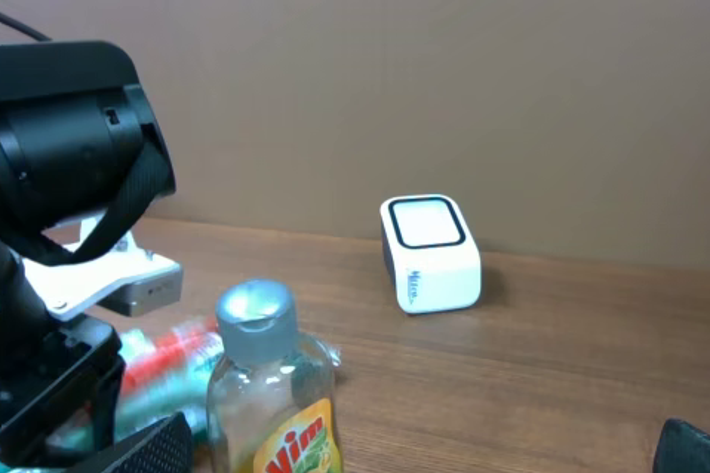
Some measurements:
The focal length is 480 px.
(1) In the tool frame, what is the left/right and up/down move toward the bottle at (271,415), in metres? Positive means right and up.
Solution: [-0.064, -0.069]
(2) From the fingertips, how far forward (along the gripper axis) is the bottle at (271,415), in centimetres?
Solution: 8.3
